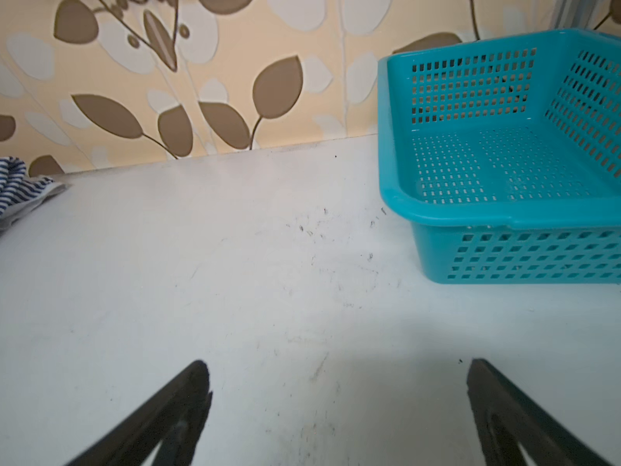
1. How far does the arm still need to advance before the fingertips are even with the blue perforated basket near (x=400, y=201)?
9.5 cm
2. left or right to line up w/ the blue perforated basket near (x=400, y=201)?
right
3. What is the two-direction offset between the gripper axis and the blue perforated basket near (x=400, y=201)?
right: 4.2 cm; up: 2.8 cm
